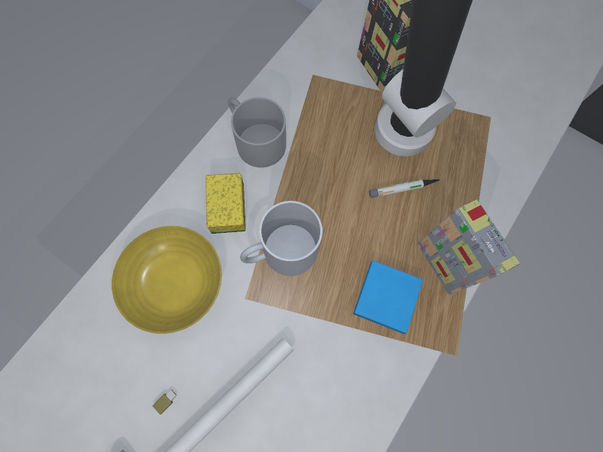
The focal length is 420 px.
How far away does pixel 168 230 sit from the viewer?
2.186 feet

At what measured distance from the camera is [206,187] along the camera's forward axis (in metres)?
0.68

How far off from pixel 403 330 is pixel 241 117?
438 mm

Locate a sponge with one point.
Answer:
(225,203)

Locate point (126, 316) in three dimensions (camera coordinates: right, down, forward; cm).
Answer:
(-26.0, 13.5, 61.8)

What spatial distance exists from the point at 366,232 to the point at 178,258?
1.033 ft

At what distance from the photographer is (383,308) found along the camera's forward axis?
649 mm

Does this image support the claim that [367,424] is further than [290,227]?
No

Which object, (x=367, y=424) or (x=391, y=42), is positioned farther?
(x=391, y=42)

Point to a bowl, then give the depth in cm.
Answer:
(166, 279), 66.9 cm

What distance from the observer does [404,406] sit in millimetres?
626

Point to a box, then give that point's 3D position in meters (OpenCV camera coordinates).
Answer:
(388, 297), at (0.137, 0.112, 0.654)

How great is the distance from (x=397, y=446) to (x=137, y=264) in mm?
1223

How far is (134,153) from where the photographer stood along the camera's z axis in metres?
1.77

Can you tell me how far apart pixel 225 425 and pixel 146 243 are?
0.30m

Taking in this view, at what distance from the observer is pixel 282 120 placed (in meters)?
0.70

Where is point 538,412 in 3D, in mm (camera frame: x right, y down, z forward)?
(856, 675, 1508)

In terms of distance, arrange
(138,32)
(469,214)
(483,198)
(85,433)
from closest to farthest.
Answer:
(469,214), (85,433), (483,198), (138,32)

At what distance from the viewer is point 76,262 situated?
1.62 meters

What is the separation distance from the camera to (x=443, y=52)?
492 millimetres
